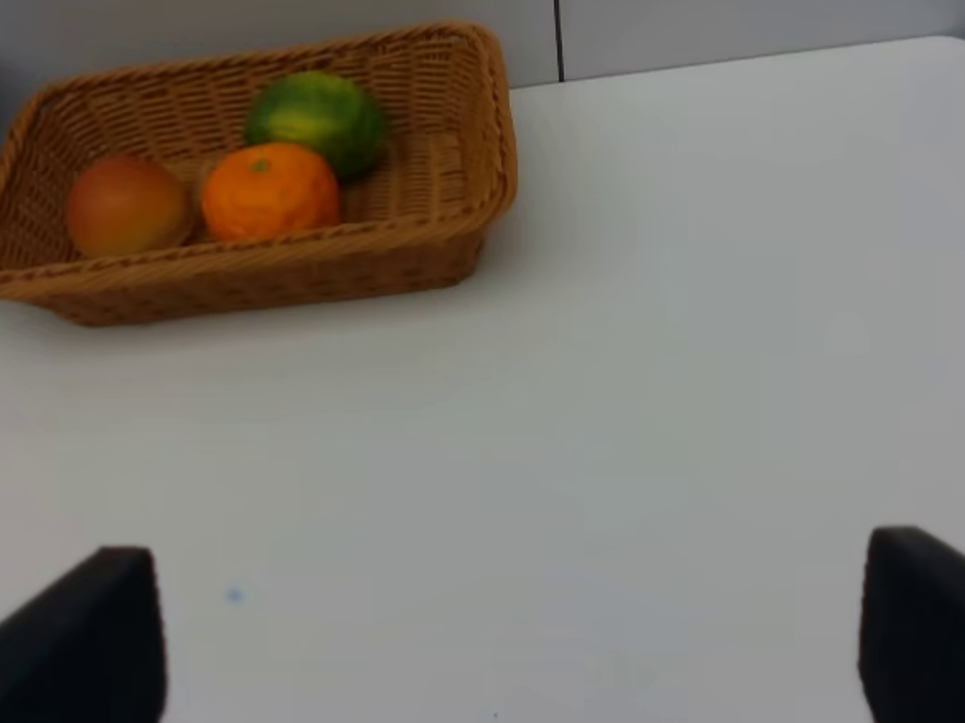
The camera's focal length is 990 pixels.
The horizontal offset in the image from the tool tip to the orange @ (272,189) is 11.0 centimeters to the left.
Along the gripper's pointing direction, the orange @ (272,189) lies ahead of the fingertips by 41.2 centimeters.
